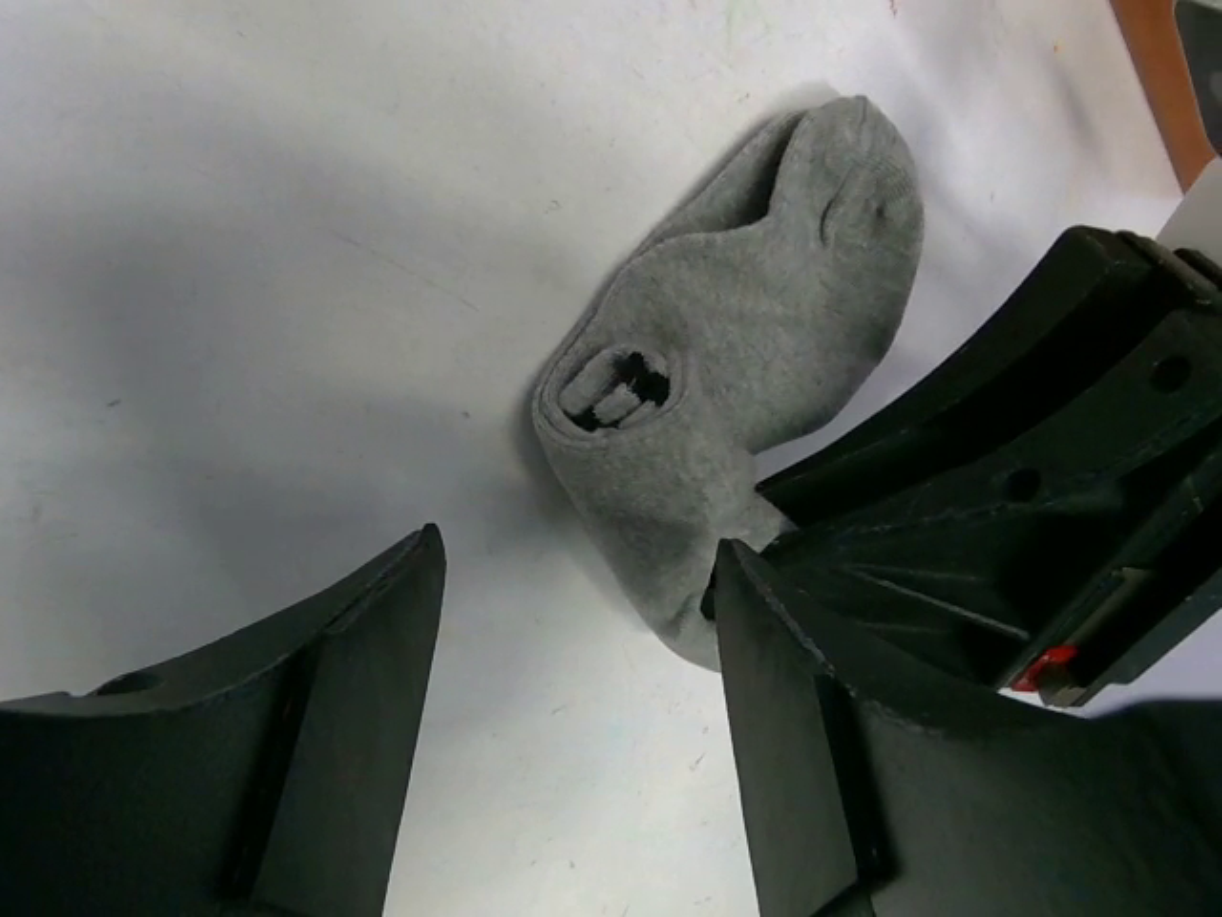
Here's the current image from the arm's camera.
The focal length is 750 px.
Q1. What is the longest dimension of the grey sock? A rough figure will do. Spell it out.
A1. fourteen centimetres

Q2. How much distance separates the camera from the grey sock? A rough figure will do. Spell it out.
A2. twenty centimetres

